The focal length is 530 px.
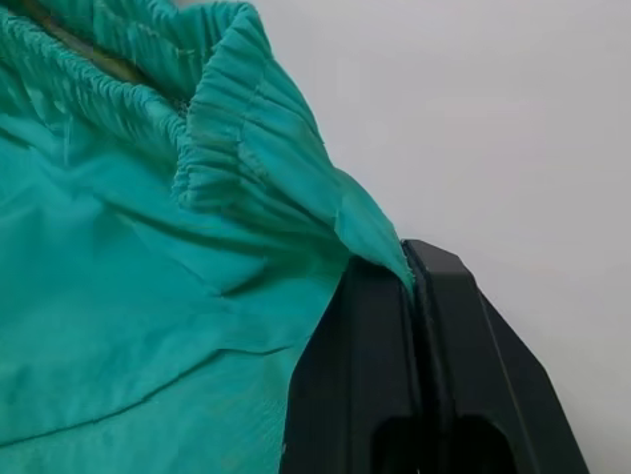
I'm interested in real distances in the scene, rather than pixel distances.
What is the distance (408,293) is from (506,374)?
0.017 metres

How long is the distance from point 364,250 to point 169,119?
1.84 inches

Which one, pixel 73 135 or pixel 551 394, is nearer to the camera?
pixel 551 394

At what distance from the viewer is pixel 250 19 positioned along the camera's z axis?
0.271ft

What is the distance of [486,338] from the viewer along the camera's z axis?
6.6 cm

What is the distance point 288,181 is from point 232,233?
3.0 centimetres

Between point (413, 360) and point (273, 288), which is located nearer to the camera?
point (413, 360)

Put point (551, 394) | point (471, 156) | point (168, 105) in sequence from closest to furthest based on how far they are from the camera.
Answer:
point (551, 394) → point (168, 105) → point (471, 156)

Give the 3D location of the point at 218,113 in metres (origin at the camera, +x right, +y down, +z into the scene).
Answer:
(-0.015, -0.020, 0.084)

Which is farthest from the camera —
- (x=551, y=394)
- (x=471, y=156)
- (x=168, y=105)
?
(x=471, y=156)

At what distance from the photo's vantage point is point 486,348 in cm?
6.5

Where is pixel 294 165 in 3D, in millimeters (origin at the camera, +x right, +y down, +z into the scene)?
(-3, -11, 81)

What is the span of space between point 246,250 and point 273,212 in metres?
0.020

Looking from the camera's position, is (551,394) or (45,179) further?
(45,179)

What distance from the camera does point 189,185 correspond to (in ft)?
0.307

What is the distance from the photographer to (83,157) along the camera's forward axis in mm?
127

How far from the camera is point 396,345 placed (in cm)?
6.5

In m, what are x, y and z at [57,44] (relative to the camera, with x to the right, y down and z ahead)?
(-0.056, -0.042, 0.114)

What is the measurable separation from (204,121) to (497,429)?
62 millimetres

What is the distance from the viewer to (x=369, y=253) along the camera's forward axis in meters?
0.077

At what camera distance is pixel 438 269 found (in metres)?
0.074

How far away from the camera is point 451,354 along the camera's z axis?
6.4 centimetres
